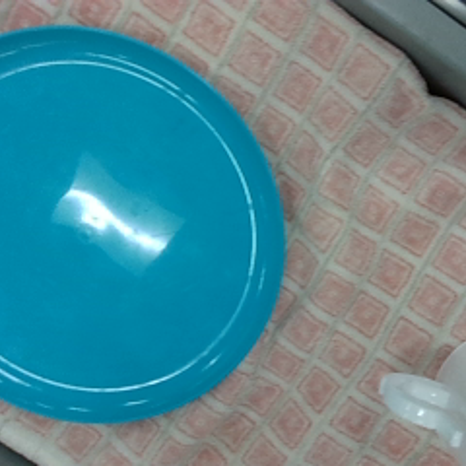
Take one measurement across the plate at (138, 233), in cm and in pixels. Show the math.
True size ≈ 16.7 cm
Edges: (138, 43), (138, 418)
Size in pixels = 418 - 43 = 375 px
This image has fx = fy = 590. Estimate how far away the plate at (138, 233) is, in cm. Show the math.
Distance from the camera = focal length · true size / size in pixels = 590 · 16.7 / 375 = 26.3 cm
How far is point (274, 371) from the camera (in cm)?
28.4
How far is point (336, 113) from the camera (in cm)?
25.5
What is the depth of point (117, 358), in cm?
27.6
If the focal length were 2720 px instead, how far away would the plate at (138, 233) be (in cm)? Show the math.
Distance from the camera = focal length · true size / size in pixels = 2720 · 16.7 / 375 = 121.1 cm
